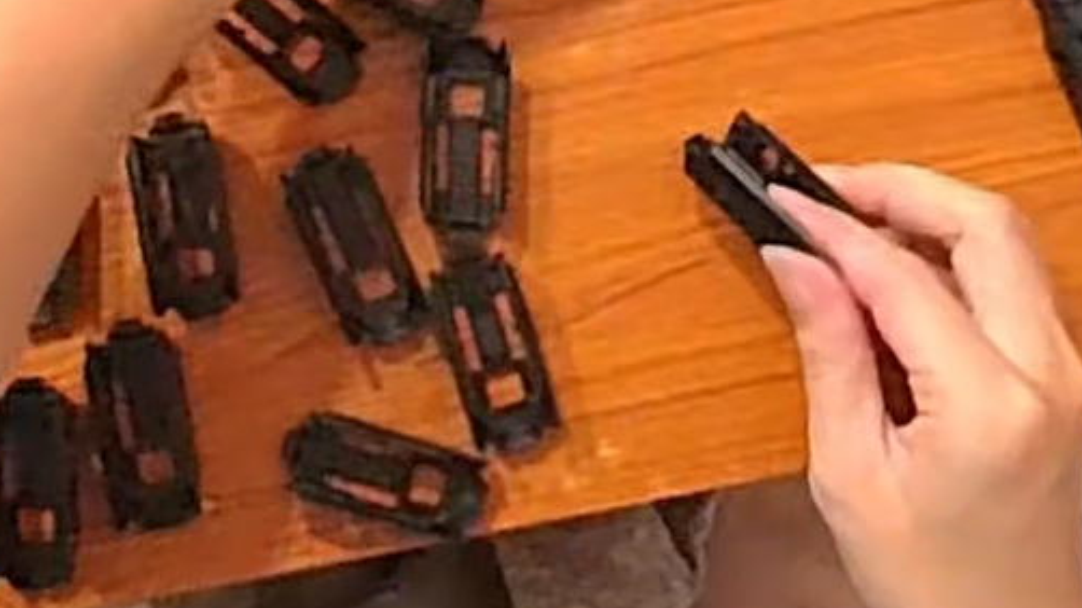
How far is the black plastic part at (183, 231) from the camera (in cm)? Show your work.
Edge pixels: (167, 113), (200, 323)
Real span ≈ 5.3 cm
Span in pixels = √((200 − 167)² + (323 − 113)²) = 213 px
Focal length ≈ 1650 px
Depth = focal length × real span ÷ span in pixels = 1650 × 5.3 ÷ 213 = 41.1 cm
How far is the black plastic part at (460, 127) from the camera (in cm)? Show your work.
Edge pixels: (472, 35), (466, 245)
Real span ≈ 5.2 cm
Span in pixels = √((472 − 466)² + (245 − 35)²) = 210 px
Depth = focal length × real span ÷ span in pixels = 1650 × 5.2 ÷ 210 = 40.9 cm
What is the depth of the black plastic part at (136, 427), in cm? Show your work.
Edge pixels: (123, 322), (159, 533)
Real span ≈ 5.3 cm
Span in pixels = √((159 − 123)² + (533 − 322)²) = 214 px
Depth = focal length × real span ÷ span in pixels = 1650 × 5.3 ÷ 214 = 40.9 cm
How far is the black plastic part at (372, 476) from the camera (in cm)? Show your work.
Edge pixels: (281, 450), (485, 510)
Real span ≈ 5.3 cm
Span in pixels = √((485 − 281)² + (510 − 450)²) = 213 px
Depth = focal length × real span ÷ span in pixels = 1650 × 5.3 ÷ 213 = 41.1 cm
